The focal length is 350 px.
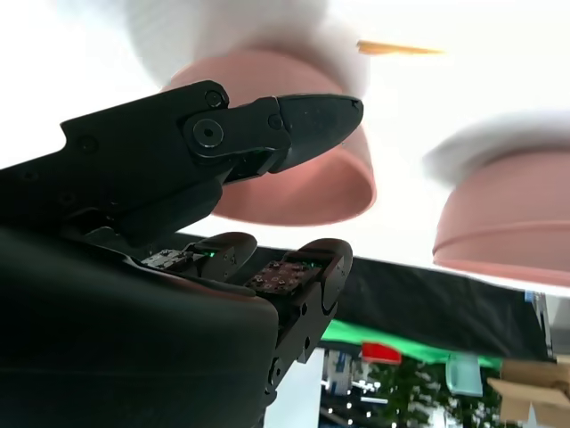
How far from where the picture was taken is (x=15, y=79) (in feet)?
0.709

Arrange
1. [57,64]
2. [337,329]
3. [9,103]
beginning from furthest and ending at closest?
[337,329], [9,103], [57,64]

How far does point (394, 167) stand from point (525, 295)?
877 millimetres

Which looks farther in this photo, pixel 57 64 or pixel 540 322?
pixel 540 322

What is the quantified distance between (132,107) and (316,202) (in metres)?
0.182

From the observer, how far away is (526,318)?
900 millimetres

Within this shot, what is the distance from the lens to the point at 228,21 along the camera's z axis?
160mm

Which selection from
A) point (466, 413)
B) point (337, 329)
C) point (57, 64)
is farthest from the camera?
point (466, 413)

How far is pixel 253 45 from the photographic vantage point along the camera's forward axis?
0.171 metres

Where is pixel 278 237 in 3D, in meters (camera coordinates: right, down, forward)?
(-0.014, 0.032, 0.533)

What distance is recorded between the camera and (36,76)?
0.211 meters

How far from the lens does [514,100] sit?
188 millimetres

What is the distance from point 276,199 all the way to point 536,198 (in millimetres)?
162

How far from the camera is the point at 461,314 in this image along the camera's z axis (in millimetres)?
875

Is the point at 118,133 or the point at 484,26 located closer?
the point at 118,133

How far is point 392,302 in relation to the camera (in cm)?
84.9

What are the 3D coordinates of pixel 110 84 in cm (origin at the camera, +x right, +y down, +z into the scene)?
(-10.7, -8.0, 21.2)

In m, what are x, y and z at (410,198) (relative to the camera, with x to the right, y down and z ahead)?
(0.116, -0.017, 0.332)

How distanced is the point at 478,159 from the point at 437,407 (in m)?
3.917

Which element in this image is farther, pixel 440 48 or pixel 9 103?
pixel 9 103

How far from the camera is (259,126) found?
91mm

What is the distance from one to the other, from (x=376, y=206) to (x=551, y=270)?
0.593ft

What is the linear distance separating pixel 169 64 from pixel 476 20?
15.0 cm
